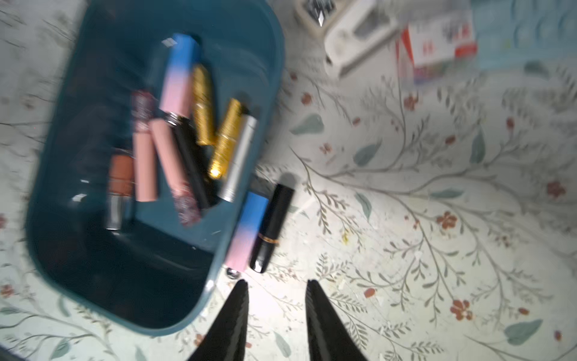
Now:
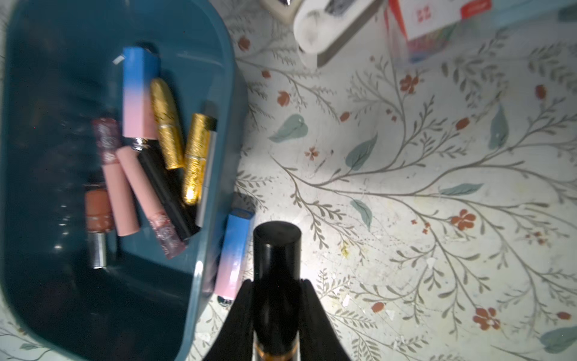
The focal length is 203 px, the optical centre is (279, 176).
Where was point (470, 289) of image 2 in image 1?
[449, 282]
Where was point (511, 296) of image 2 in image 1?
[482, 290]
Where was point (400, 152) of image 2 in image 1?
[399, 157]
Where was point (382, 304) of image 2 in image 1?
[373, 290]
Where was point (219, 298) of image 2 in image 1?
[228, 271]
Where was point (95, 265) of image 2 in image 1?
[108, 226]
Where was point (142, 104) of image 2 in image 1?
[183, 83]
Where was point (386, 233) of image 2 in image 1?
[382, 225]
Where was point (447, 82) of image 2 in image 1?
[440, 105]
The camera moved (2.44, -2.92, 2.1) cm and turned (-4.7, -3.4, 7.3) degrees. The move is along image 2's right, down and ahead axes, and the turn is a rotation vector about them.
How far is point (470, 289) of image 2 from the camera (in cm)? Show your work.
In image 1: (449, 282)
Lens distortion: small, but non-square pixels can throw off triangulation
Estimated depth ≈ 15.9 cm
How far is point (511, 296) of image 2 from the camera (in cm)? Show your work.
In image 1: (482, 290)
Lens distortion: small, but non-square pixels can throw off triangulation
Estimated depth ≈ 15.5 cm
